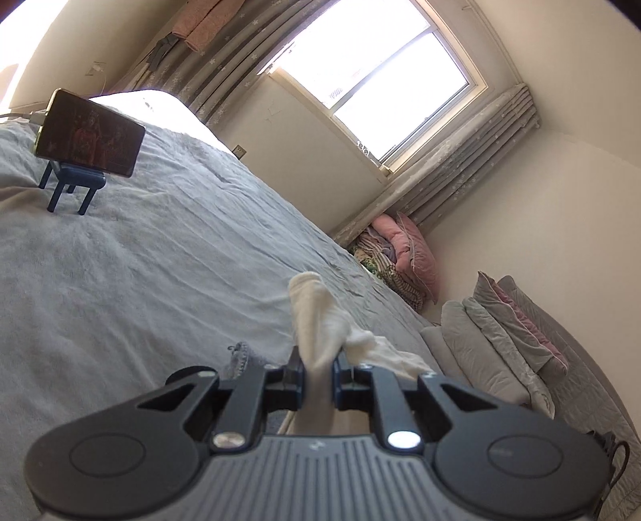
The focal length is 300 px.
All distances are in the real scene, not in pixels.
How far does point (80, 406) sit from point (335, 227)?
2.358 metres

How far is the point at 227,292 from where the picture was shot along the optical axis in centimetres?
42.4

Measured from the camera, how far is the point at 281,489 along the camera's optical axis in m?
0.044

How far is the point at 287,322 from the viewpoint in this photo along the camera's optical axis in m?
0.499

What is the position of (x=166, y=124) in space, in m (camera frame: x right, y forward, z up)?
(-0.420, 0.685, 0.446)

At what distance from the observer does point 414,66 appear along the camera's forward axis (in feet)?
6.263

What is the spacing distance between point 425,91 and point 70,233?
2.695m

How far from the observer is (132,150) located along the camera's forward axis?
0.322 m

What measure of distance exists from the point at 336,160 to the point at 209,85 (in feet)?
3.586

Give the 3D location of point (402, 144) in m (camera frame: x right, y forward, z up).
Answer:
(0.737, 2.286, 1.167)

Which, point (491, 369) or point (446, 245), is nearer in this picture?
point (491, 369)

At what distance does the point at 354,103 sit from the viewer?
80.42 inches

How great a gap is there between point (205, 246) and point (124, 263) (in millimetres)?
182

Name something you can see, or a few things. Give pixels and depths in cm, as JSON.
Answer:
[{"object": "wrinkled grey bed", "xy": [160, 249], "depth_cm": 36.7}, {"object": "bunched white garment", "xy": [321, 317], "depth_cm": 14.6}, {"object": "stand", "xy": [80, 176], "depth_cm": 24.8}]

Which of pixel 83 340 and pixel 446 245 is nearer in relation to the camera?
pixel 83 340

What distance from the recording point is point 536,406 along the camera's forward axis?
87.1 cm

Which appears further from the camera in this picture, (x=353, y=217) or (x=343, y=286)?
(x=353, y=217)

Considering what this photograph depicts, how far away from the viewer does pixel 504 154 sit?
86.73 inches
